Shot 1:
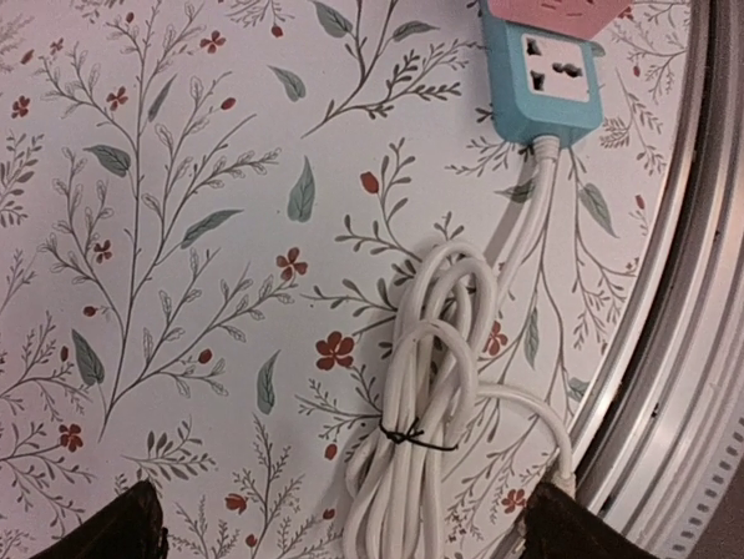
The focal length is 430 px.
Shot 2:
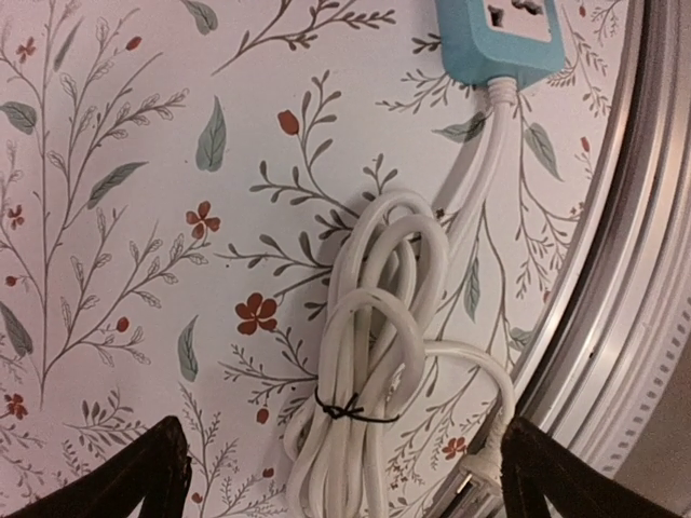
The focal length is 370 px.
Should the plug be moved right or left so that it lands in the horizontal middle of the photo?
Left
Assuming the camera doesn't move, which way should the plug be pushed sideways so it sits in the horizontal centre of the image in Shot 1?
Left
